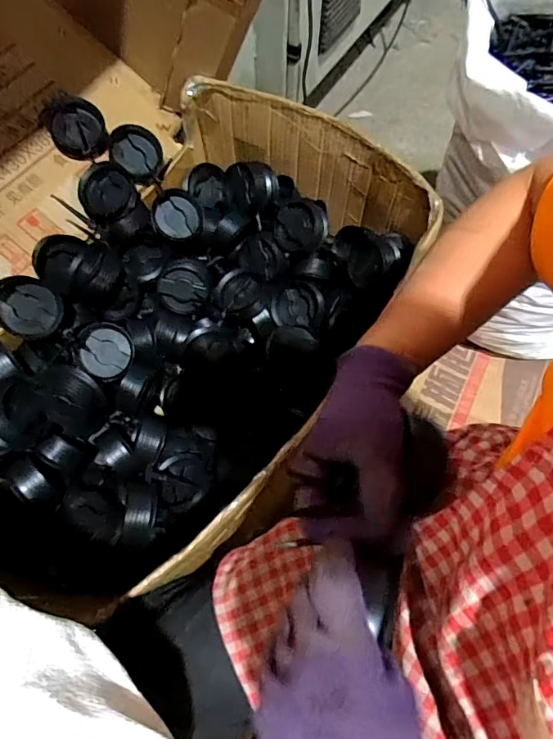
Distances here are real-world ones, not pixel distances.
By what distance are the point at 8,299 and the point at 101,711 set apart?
0.471 m

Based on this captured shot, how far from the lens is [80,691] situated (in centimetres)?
27.3

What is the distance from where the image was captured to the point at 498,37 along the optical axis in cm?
54.5

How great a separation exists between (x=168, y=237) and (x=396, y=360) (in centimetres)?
47.2

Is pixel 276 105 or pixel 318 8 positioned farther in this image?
pixel 318 8

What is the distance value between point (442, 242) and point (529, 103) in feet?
0.774

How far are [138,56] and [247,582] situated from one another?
69.7 cm

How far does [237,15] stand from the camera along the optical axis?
56.9 cm

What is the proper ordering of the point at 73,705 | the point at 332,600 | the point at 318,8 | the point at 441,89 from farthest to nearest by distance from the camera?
the point at 441,89 > the point at 318,8 > the point at 73,705 > the point at 332,600

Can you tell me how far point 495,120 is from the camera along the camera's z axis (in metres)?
0.512

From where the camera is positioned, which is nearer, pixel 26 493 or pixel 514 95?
pixel 514 95

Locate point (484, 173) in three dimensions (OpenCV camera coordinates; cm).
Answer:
(24.6, -23.2, 55.3)

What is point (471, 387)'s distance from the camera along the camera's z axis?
0.855 m

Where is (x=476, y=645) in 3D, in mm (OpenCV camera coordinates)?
(114, 156, 266)

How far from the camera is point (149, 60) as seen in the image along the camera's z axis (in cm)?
66.0

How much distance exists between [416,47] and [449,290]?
1.172 m

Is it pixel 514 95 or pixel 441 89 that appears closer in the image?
pixel 514 95

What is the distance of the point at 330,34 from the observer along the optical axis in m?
0.878

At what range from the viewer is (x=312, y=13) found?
0.817m

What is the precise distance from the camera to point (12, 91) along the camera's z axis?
24.43 inches

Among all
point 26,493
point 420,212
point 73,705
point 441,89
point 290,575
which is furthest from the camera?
point 441,89

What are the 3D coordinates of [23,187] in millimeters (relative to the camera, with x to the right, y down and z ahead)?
(-336, -242, 621)

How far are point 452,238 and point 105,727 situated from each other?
37.8 centimetres
